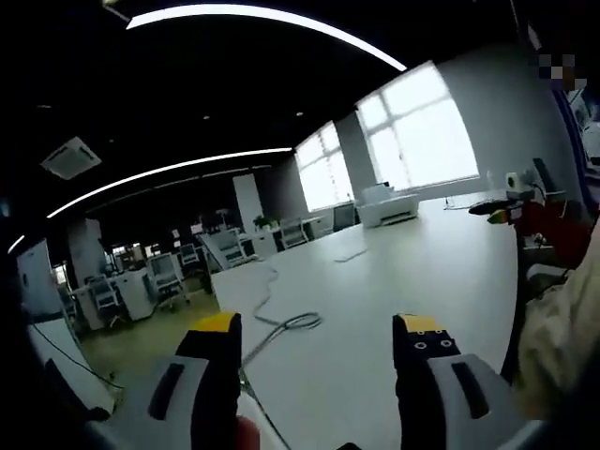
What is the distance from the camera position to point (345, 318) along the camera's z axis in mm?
341

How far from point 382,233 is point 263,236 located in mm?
2598

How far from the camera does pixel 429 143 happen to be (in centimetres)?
227.7

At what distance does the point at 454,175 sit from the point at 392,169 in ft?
3.413

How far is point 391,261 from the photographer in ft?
1.893

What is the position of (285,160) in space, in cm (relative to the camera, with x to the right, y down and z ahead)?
(-79.1, -179.4, 527.8)

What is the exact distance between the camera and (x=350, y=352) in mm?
242

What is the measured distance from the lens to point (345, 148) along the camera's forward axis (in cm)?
349.6

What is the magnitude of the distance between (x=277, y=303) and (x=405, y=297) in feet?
1.046

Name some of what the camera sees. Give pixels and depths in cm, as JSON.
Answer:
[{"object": "white bench", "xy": [412, 272], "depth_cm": 44.7}]

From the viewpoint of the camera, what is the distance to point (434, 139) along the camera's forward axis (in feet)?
7.207

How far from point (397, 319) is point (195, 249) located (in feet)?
17.983

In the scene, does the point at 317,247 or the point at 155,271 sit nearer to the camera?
the point at 317,247

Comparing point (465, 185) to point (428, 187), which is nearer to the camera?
point (465, 185)

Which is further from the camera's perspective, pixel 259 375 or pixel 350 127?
pixel 350 127

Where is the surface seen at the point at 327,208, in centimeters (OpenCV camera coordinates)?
(31.4, -36.3, 440.1)

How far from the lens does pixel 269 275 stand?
2.531ft

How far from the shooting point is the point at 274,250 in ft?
11.040
